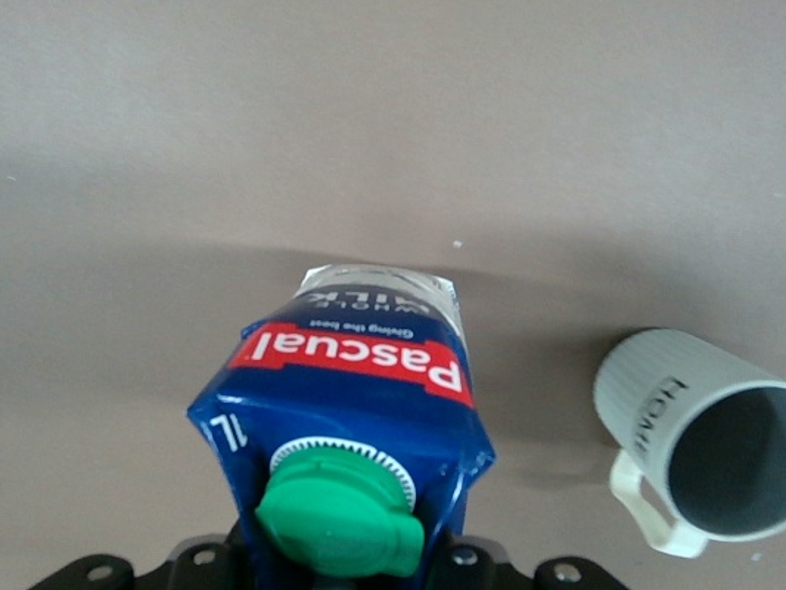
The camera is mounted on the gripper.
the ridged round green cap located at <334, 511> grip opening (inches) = 1.3
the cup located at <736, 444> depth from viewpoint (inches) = 12.3
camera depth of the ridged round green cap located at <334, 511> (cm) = 11.4
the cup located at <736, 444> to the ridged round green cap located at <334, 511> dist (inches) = 11.3
